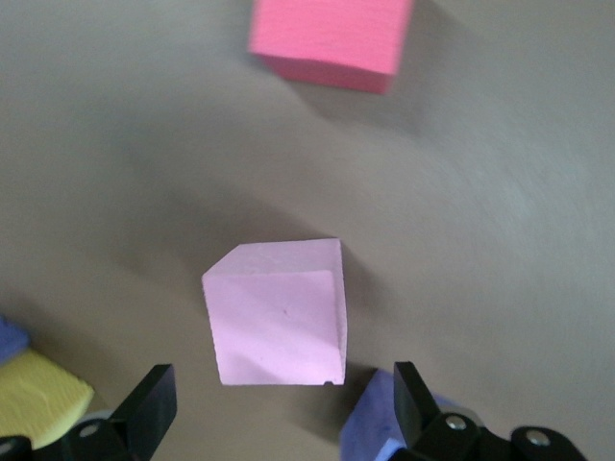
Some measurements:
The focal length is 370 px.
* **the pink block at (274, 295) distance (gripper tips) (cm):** 3.2
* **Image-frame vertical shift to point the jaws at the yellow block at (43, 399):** down
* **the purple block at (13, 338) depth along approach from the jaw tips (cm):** 9.7
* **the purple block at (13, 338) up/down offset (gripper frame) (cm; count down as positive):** 2.7
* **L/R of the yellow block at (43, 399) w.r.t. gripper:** left
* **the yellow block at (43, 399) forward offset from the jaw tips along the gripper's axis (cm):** 7.7
